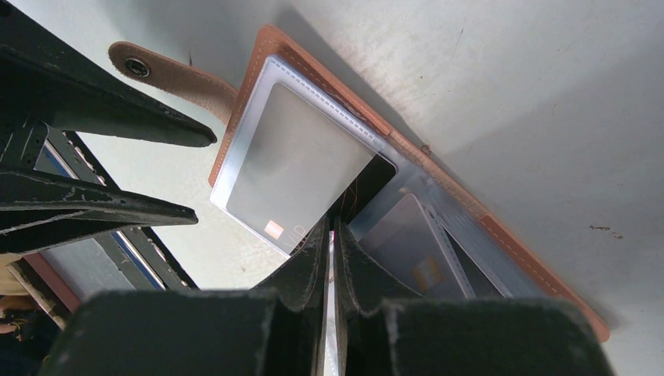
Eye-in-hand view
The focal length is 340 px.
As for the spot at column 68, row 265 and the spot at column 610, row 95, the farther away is the spot at column 68, row 265.
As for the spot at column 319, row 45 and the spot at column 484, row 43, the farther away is the spot at column 319, row 45.
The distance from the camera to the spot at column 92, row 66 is 122 mm.
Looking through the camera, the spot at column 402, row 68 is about 108 mm away.
